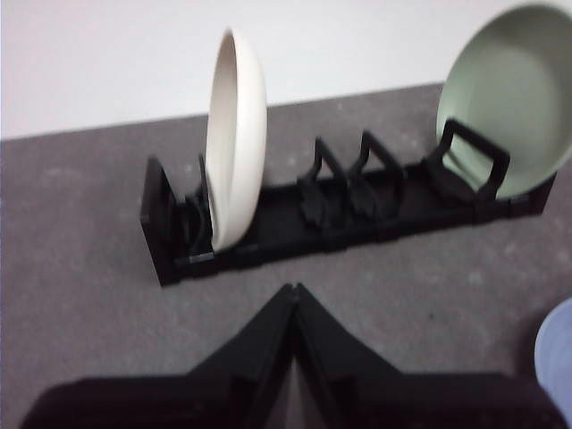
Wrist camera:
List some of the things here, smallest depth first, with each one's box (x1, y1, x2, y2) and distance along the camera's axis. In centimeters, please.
- white plate: [206, 29, 266, 251]; 27.5 cm
- black dish rack: [140, 119, 556, 285]; 43.1 cm
- white plate: [437, 5, 572, 198]; 43.4 cm

